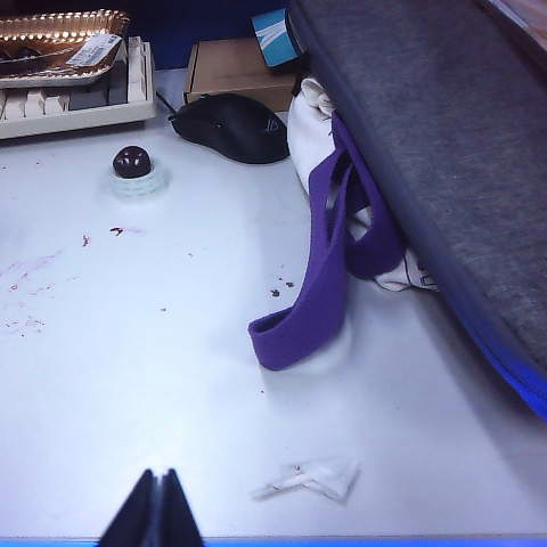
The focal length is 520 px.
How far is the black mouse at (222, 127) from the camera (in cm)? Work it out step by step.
Real span ~ 5.8 cm
Edge pixels: (222, 155), (223, 93)
Apparent span = sqrt((223 - 222)**2 + (155 - 93)**2) = 62 px
Depth = focal length * real span / apparent span = 520 * 5.8 / 62 = 48.6 cm
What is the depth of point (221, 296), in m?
0.32
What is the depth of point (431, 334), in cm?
28.0
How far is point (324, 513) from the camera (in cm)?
21.1
